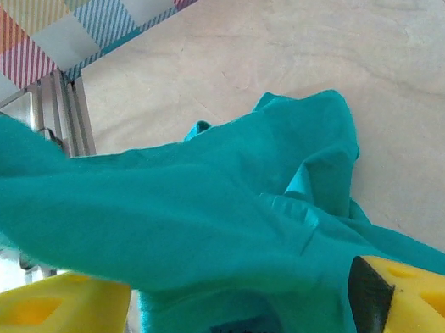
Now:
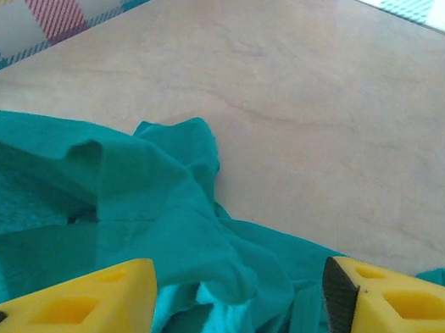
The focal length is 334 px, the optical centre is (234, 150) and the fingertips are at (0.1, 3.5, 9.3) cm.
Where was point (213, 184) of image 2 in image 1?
[350, 176]
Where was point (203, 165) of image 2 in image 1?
[339, 152]
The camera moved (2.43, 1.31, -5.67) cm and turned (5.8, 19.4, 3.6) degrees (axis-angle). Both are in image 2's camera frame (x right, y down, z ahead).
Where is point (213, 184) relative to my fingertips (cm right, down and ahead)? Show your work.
Match in image 1: (350, 176)
Lens distortion: small
Corrected for the turn = (350, 176) rotated by (-5.8, -19.4, -3.6) degrees = (236, 205)
Shift in x = 236 - 213 = 23 px
Pixels from centre = 236 - 234 = 2 px
Depth = (focal length × move right - pixels from centre × move ahead) / shift = (334 × 2.43 - 2 × (-5.67)) / 23 = (811.62 - (-11.34)) / 23 = 822.96 / 23 = 35.8 cm
Right of the camera = (x - centre x) × depth / focal length = (213 - 234) × 35.8 / 334 = -2.3 cm
Down from the camera = (y - centre y) × depth / focal length = (184 - 150) × 35.8 / 334 = 3.6 cm
From the fingertips = (right, down, depth) - fingertips = (-2.3, 3.6, 35.8) - (0.1, 3.5, 9.3) = (-2.4, 0.1, 26.5) cm
Would the fingertips close on that exact spot? no
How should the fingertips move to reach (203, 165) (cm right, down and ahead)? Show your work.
Match in image 1: (339, 152)
Lens distortion: small
Corrected for the turn = (339, 152) rotated by (-5.8, -19.4, -3.6) degrees = (224, 183)
Shift in x = 224 - 203 = 21 px
Pixels from centre = 224 - 234 = -10 px
Depth = (focal length × move right - pixels from centre × move ahead) / shift = (334 × 2.43 - (-10) × (-5.67)) / 21 = (811.62 - 56.7) / 21 = 754.92 / 21 = 35.9 cm
Right of the camera = (x - centre x) × depth / focal length = (203 - 234) × 35.9 / 334 = -3.3 cm
Down from the camera = (y - centre y) × depth / focal length = (165 - 150) × 35.9 / 334 = 1.6 cm
From the fingertips = (right, down, depth) - fingertips = (-3.3, 1.6, 35.9) - (0.1, 3.5, 9.3) = (-3.4, -1.9, 26.6) cm
Would the fingertips close on that exact spot? no
